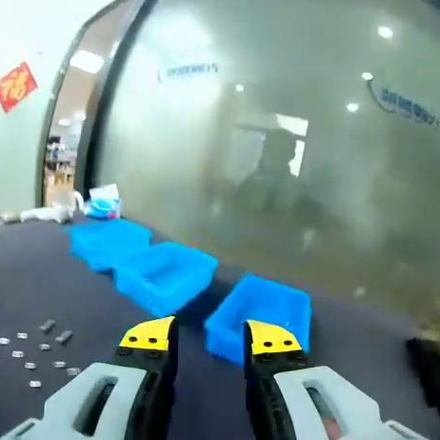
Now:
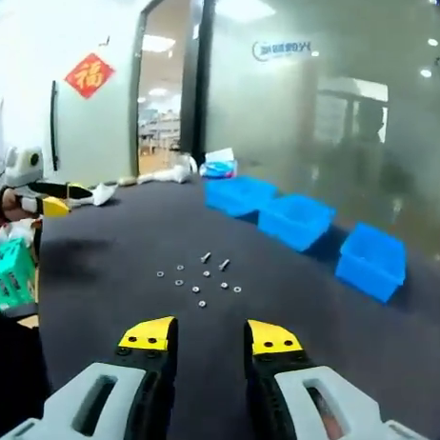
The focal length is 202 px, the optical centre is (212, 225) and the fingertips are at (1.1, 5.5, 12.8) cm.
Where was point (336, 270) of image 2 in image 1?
[206, 345]
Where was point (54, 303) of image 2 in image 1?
out of view
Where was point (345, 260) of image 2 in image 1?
[215, 335]
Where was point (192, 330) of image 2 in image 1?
[27, 410]
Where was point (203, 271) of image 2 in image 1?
[42, 344]
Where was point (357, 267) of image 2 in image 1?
[230, 342]
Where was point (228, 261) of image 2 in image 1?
[70, 333]
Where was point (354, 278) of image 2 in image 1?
[226, 353]
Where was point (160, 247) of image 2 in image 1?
[11, 305]
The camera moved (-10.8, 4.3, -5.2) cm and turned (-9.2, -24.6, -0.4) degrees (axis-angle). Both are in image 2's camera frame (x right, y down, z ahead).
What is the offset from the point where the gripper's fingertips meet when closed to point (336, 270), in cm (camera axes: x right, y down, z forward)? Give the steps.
In image 1: (206, 345)
Lens distortion: too large to triangulate
Depth: about 27.5 cm
Right of the camera: about 20.0 cm
Down from the camera: about 7.4 cm
Offset = (right, down, depth) - fingertips = (20.0, 7.4, 27.5) - (1.1, 5.5, 12.8) = (18.9, 1.9, 14.7) cm
Between the fingers? no
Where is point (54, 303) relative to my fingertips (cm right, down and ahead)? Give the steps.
In image 1: out of view, so can't triangulate
Depth: about 19.5 cm
Right of the camera: about -21.2 cm
Down from the camera: about 10.5 cm
Offset = (right, down, depth) - fingertips = (-21.2, 10.5, 19.5) - (1.1, 5.5, 12.8) = (-22.3, 5.0, 6.7) cm
Between the fingers? no
